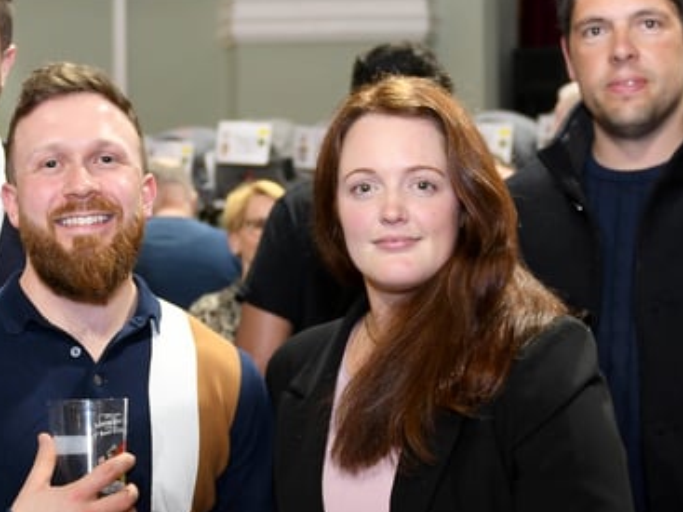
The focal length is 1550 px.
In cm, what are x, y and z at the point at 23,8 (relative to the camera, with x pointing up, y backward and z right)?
(169, -1069, -218)

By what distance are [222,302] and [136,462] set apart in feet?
7.97

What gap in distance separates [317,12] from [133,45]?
1382mm

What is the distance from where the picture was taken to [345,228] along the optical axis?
202cm

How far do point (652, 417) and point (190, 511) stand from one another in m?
0.78

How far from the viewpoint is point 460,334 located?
193cm

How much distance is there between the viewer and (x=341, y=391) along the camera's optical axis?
6.60ft

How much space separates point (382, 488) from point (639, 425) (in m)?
0.63

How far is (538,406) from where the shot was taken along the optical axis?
6.07ft

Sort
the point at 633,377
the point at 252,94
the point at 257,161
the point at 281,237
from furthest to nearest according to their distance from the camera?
the point at 252,94 > the point at 257,161 > the point at 281,237 > the point at 633,377

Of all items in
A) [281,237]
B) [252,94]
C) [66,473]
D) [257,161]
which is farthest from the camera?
[252,94]

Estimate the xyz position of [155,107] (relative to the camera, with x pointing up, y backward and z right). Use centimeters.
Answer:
(105, -1096, -131)

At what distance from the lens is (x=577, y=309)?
2.44 m

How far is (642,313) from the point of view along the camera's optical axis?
2397 mm

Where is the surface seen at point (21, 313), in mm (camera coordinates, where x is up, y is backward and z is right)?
(-74, -1985, -411)

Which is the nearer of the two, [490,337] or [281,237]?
[490,337]

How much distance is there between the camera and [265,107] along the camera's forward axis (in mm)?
10700

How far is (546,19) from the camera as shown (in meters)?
11.5

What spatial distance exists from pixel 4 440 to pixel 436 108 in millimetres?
683

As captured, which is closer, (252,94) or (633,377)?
(633,377)

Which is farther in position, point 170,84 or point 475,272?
point 170,84

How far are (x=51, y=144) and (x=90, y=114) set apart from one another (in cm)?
6

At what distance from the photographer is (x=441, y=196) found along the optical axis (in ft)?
6.51
